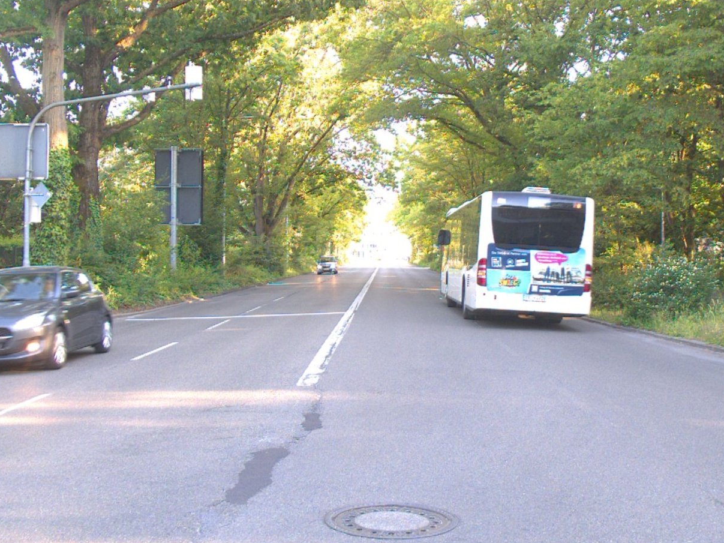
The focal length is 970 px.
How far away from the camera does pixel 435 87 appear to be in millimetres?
39872

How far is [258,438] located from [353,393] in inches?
106

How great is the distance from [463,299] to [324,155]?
55.2m

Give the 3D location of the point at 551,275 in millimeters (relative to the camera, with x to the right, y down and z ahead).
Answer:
(4017, 76, 20389)

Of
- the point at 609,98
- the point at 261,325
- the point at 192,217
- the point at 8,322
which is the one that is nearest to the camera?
the point at 8,322

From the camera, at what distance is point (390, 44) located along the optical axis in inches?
1763

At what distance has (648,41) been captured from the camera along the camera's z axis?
92.7 ft

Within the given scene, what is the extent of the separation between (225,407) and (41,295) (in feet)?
24.7

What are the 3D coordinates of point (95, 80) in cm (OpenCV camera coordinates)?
(-835, -572, 3057)

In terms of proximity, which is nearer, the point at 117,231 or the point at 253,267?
the point at 117,231

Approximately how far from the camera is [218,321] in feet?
78.6

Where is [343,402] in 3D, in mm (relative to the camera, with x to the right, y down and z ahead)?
(-187, 1291, 10046)

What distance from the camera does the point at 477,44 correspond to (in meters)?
41.7

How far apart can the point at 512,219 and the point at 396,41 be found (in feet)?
85.5

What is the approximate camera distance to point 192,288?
3758 cm

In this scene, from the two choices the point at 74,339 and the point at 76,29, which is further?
the point at 76,29

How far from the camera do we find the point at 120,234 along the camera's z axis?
32.3 metres

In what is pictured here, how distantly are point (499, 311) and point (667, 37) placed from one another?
43.2ft

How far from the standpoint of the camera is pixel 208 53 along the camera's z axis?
1330 inches

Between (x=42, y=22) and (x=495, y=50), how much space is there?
64.9ft

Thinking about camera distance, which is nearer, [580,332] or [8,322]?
[8,322]

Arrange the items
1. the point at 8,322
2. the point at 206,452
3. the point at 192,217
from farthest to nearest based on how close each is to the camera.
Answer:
1. the point at 192,217
2. the point at 8,322
3. the point at 206,452

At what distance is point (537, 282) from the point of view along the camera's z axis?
20.4 m
